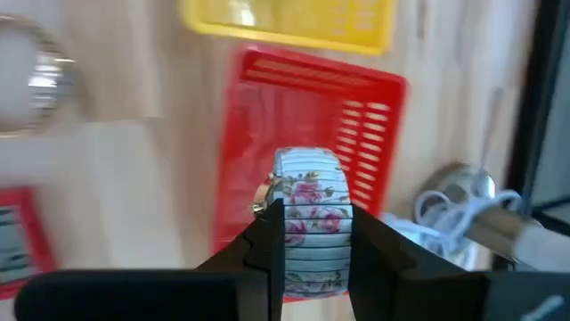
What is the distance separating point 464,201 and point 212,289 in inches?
11.10

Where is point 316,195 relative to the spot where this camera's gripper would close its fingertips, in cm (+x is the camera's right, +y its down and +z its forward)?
(-0.1, -0.9, -2.3)

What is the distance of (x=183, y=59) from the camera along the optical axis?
18.4 centimetres

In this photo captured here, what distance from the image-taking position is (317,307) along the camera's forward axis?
0.898 ft

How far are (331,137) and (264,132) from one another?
0.187 ft

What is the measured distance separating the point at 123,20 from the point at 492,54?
0.319 metres

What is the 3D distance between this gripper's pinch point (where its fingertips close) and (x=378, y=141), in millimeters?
109

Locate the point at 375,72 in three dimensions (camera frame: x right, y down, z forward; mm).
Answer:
(53, -53, 171)

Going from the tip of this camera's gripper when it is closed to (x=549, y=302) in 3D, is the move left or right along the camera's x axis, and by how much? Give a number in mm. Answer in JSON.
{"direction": "right", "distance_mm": 22}

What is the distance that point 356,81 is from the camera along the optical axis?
185 millimetres

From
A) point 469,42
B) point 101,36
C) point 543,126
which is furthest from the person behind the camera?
point 543,126

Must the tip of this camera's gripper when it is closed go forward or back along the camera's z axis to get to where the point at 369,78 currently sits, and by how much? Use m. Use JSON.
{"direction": "forward", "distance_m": 0.067}

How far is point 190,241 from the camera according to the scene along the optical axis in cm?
21.3

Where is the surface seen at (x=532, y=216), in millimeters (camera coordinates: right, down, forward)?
(321, 71, 373)

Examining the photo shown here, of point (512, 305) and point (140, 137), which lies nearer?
point (512, 305)

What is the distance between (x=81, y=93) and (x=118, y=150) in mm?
38

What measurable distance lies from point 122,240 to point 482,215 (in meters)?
0.294

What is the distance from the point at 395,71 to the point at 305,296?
0.702ft

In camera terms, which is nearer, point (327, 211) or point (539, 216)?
point (327, 211)

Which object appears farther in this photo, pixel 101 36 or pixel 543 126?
pixel 543 126

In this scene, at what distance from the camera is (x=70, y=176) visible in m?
0.176

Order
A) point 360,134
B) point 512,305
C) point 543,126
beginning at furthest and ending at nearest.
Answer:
point 543,126 → point 360,134 → point 512,305

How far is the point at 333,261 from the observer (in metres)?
0.085

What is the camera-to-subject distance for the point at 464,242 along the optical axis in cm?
26.9

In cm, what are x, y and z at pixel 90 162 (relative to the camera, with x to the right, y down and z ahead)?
(-12.1, 0.1, 17.8)

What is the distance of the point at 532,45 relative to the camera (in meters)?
0.295

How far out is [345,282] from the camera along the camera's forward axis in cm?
8.7
